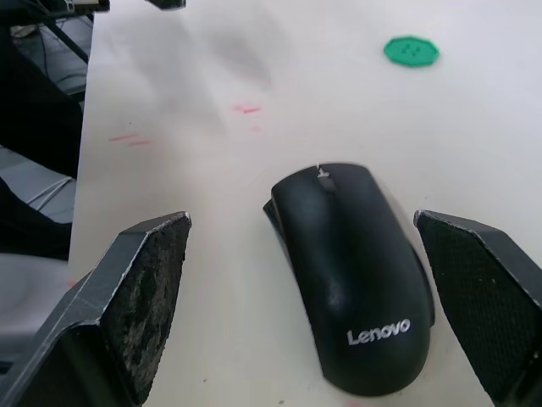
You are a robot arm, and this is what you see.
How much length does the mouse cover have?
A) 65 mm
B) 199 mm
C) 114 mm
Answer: C
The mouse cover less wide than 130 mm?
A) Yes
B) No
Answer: A
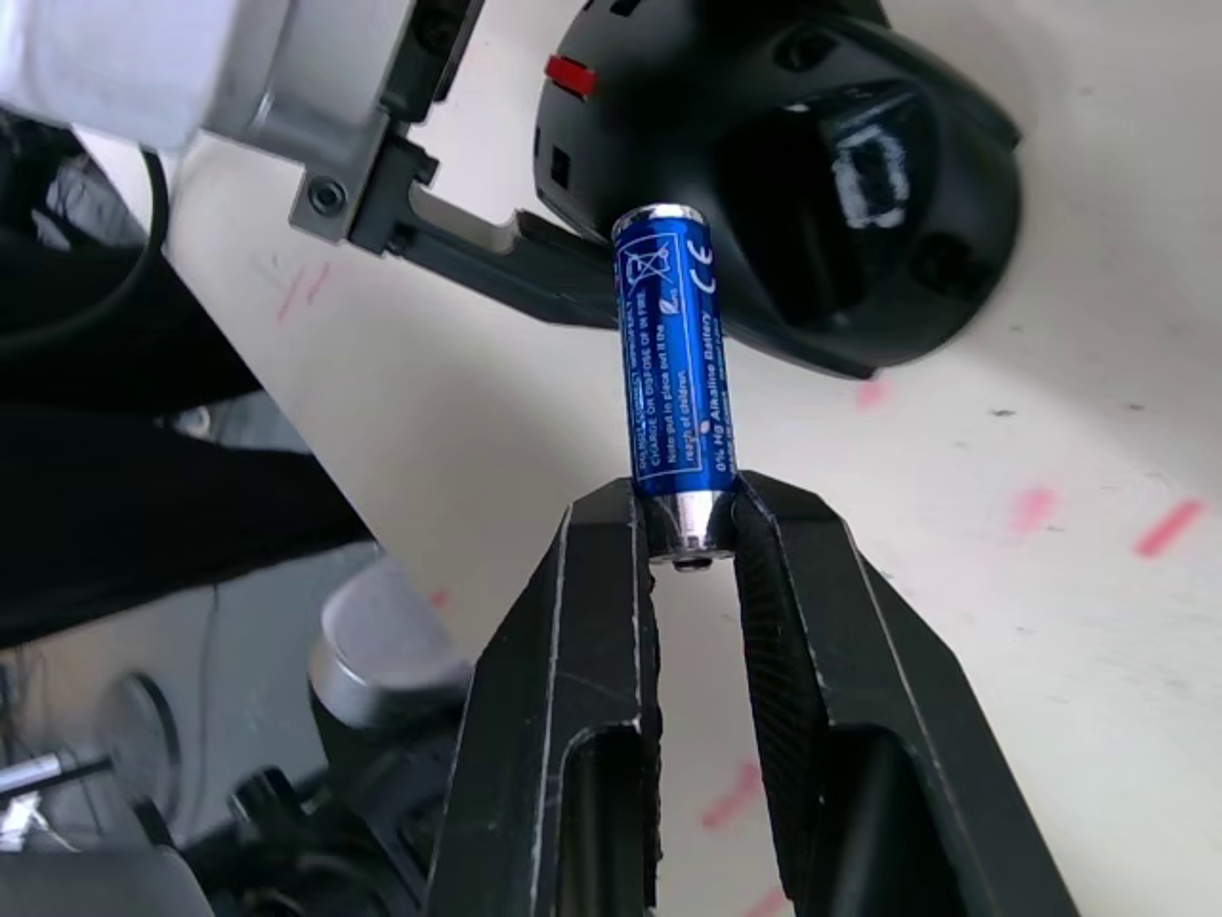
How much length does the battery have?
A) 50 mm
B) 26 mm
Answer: A
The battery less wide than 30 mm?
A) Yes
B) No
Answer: A
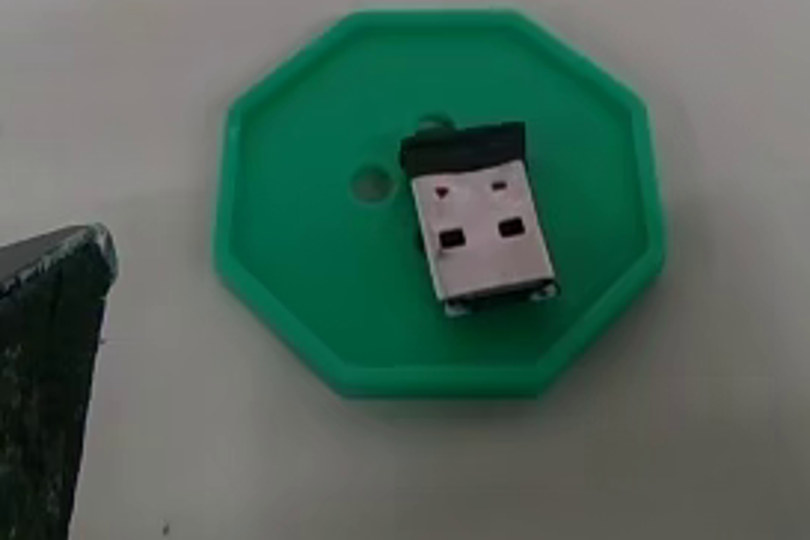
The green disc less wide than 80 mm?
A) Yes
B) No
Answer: A
